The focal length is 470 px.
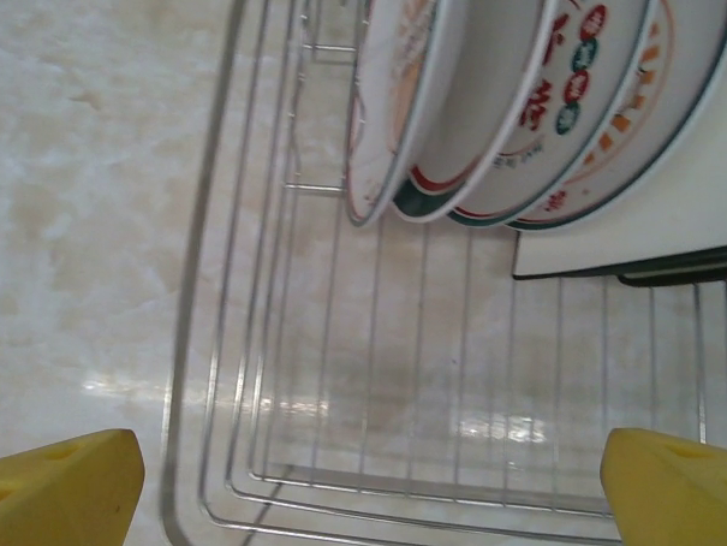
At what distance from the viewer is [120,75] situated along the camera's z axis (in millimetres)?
381

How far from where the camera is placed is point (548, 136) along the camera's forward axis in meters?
0.239

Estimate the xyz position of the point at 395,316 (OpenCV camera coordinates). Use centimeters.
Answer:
(2.3, 3.1, 33.3)

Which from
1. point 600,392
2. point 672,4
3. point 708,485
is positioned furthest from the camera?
point 600,392

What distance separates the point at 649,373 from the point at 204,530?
12.55 inches

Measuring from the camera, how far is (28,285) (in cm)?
35.3

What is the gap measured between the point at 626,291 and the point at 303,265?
0.229 meters

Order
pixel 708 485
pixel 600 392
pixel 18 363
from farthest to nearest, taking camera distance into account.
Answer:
1. pixel 18 363
2. pixel 600 392
3. pixel 708 485

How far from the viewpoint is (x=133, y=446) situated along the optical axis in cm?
9.3

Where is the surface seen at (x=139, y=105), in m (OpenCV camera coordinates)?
(-0.177, -0.133, 0.375)

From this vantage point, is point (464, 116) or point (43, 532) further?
point (464, 116)

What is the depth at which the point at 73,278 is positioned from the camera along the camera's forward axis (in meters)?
0.352

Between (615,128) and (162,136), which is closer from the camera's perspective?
(615,128)

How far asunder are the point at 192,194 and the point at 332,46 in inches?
6.29

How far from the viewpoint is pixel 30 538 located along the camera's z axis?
0.213ft

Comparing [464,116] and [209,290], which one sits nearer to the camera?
[464,116]

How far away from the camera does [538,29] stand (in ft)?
0.592

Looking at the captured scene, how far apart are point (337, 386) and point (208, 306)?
11.0 centimetres

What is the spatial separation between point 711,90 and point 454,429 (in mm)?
235

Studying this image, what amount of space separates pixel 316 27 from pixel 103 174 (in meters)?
0.204

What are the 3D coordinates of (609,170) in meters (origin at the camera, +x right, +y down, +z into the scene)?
(0.123, -0.051, 0.232)

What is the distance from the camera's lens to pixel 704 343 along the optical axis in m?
0.318

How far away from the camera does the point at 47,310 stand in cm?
34.9
